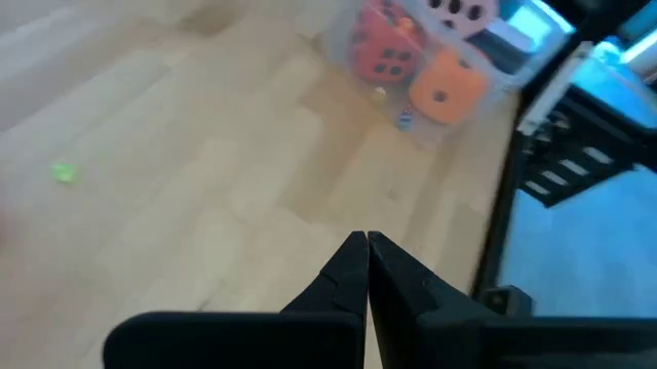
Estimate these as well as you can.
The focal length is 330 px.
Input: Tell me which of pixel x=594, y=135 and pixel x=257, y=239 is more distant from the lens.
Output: Pixel x=594, y=135
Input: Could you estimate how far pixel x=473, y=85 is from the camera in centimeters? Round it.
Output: Approx. 40 cm
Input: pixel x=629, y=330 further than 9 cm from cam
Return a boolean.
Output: False
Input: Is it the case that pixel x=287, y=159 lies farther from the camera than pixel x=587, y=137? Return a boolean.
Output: False
